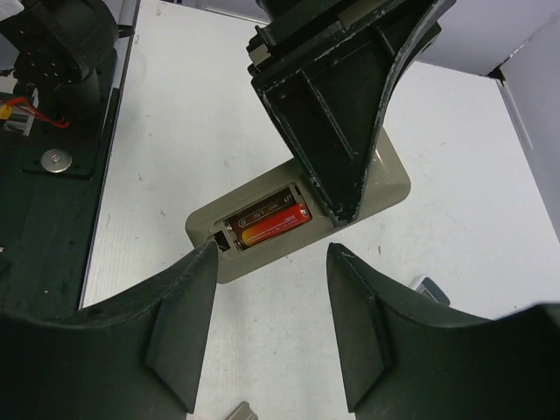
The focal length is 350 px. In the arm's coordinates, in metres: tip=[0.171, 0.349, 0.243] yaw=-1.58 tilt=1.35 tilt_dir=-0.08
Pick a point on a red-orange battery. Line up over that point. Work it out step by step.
Red-orange battery: at (296, 214)
Going straight down, the gripper lands at: (204, 329)
Gap right in the picture ≈ 0.021 m
Gap up in the picture ≈ 0.031 m
Picture right, in the arm's axes = (cos(yaw), sin(yaw)) = (cos(-1.58), sin(-1.58)) = (-0.009, -1.000)
Picture up, in the arm's axes = (-sin(yaw), cos(yaw)) = (1.000, -0.009)
Move = gap right × picture right + gap up × picture up = 0.021 × (-0.009, -1.000) + 0.031 × (1.000, -0.009) = (0.031, -0.021) m
Goal = tip + move = (0.171, 0.349) + (0.031, -0.021) = (0.202, 0.328) m
Length of the move = √(0.031² + (-0.021)²) = 0.037 m
Lined up before moving (within 0.02 m)? 0.037 ≥ 0.02, so no
